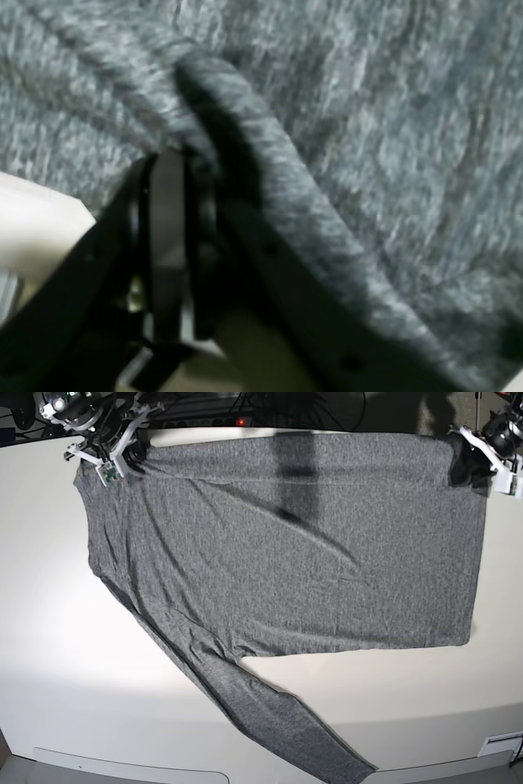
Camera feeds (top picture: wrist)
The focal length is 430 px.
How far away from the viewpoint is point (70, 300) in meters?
0.07

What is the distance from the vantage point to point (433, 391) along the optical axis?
0.06m

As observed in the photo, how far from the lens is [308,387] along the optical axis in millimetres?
60

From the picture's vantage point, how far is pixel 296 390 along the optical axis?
0.06 m

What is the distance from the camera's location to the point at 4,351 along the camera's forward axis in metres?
0.05
